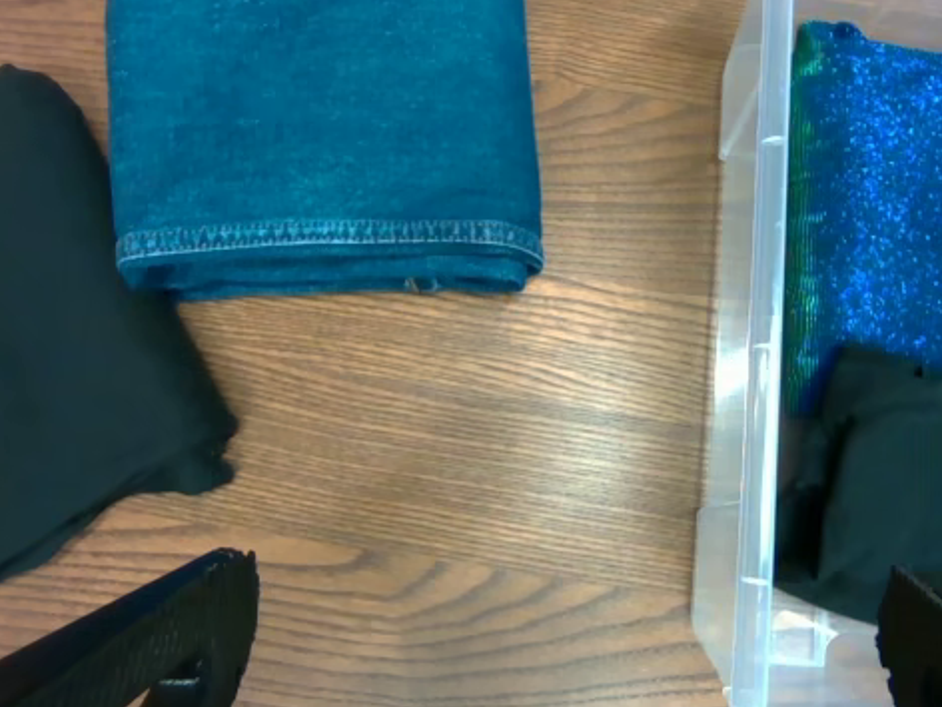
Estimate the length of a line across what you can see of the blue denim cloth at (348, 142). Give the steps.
Real size ≈ 20.6 cm
Endpoints: (110, 149), (533, 138)
Apparent size = √((533 − 110)² + (149 − 138)²) = 423 px
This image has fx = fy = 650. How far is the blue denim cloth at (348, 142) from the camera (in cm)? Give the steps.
Distance = focal length × real size / apparent size = 650 × 20.6 / 423 = 31.7 cm
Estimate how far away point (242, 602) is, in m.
0.092
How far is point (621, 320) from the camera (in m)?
0.366
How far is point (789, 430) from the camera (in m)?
0.351
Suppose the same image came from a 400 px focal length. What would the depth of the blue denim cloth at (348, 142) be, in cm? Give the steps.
Distance = focal length × real size / apparent size = 400 × 20.6 / 423 = 19.5 cm
